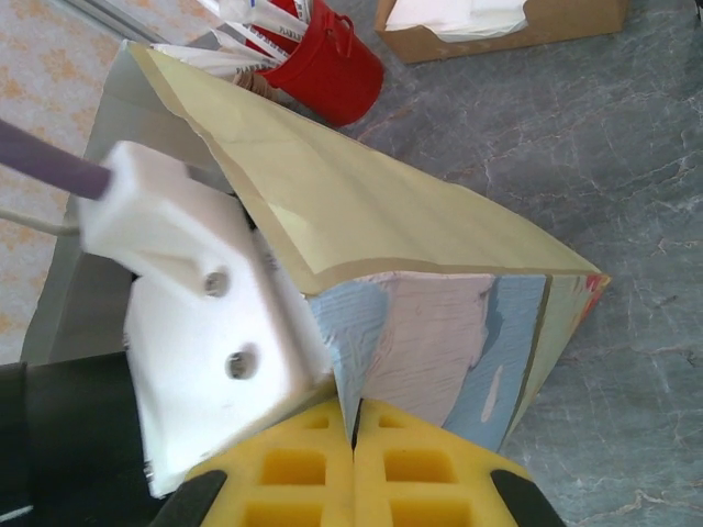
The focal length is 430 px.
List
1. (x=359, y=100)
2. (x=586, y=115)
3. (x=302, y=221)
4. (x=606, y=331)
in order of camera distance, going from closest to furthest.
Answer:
(x=302, y=221), (x=606, y=331), (x=586, y=115), (x=359, y=100)

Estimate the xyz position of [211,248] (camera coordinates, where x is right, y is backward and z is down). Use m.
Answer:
(-0.033, -0.099, -0.003)

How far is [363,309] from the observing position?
8.3cm

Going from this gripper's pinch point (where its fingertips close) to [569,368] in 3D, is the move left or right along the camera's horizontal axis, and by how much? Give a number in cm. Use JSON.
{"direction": "right", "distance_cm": 15.2}

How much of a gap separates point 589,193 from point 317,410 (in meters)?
0.309

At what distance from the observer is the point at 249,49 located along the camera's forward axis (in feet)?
1.251

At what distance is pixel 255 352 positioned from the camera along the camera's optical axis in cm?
9.0

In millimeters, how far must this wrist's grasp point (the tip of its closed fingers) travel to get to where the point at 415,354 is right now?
23

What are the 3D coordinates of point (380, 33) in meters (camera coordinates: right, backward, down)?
(0.024, -0.412, -0.219)

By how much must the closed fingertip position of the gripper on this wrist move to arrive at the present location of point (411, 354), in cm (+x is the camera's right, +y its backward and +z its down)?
(1.3, -1.2, -1.2)

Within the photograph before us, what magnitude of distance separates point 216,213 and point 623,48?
0.361m

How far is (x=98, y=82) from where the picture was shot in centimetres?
75.4

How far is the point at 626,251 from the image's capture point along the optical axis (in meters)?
0.299

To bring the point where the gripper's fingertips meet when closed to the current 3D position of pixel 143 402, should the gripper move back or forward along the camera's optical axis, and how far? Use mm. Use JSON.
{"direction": "forward", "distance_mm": 30}

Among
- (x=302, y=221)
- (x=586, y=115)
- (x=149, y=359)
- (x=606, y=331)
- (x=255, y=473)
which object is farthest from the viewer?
(x=586, y=115)

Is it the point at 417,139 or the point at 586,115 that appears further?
the point at 417,139

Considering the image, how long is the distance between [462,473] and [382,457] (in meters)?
0.013

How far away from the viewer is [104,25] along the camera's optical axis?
2.463 feet

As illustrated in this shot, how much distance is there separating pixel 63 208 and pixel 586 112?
0.767 meters

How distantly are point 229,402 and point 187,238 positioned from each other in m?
0.039

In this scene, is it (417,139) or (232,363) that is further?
(417,139)

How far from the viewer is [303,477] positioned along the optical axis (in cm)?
7.3

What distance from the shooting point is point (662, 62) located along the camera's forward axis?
1.014ft

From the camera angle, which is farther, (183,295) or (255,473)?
(183,295)

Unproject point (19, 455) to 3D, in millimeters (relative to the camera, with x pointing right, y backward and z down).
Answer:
(-85, -107, 49)

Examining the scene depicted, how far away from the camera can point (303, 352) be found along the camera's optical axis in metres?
0.086

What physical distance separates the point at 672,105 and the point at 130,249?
356 mm
